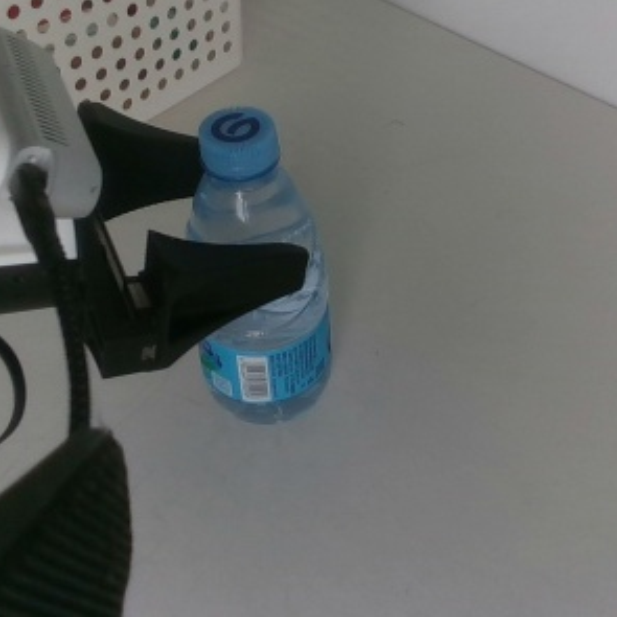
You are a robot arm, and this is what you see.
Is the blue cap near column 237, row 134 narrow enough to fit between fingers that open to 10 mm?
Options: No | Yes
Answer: No
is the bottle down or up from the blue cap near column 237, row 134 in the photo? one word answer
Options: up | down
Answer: down
